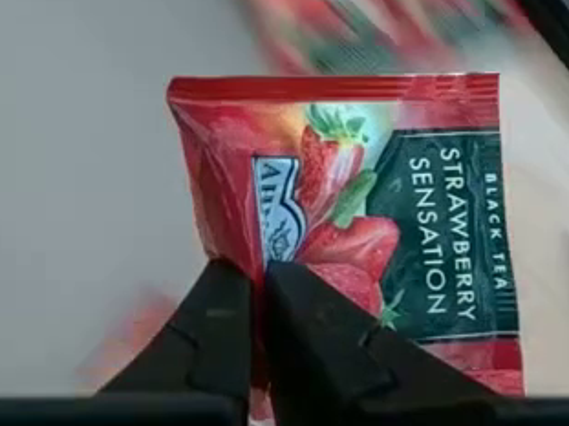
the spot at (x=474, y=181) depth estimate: 11.6cm
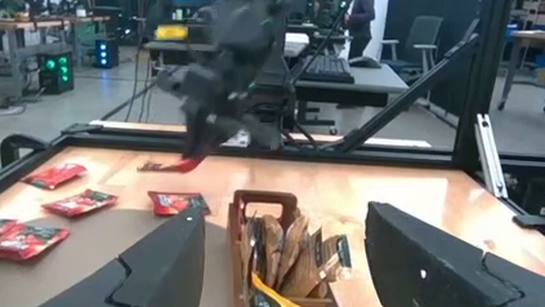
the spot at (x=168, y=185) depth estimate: 61.6cm
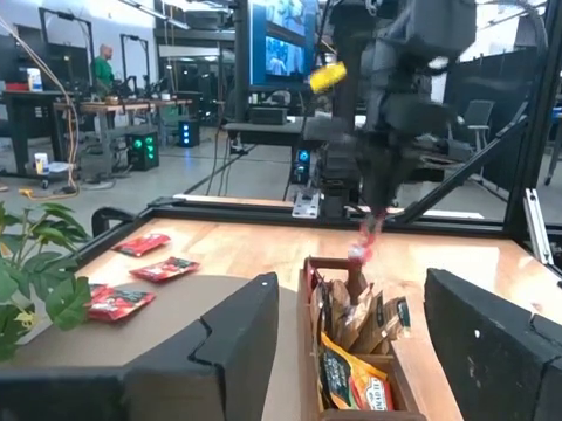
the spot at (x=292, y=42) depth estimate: 136.0cm
